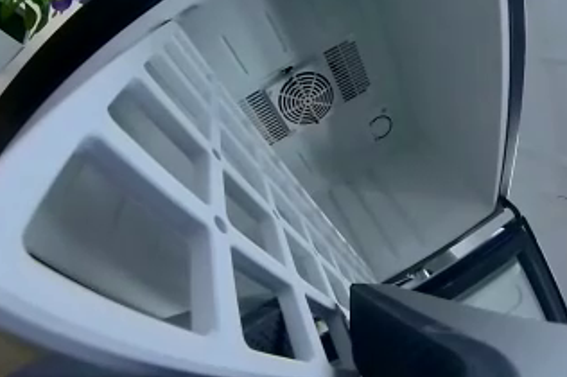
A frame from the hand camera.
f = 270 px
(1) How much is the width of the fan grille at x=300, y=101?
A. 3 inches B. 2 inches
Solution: A. 3 inches
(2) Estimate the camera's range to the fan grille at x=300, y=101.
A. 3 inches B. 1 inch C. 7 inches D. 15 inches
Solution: D. 15 inches
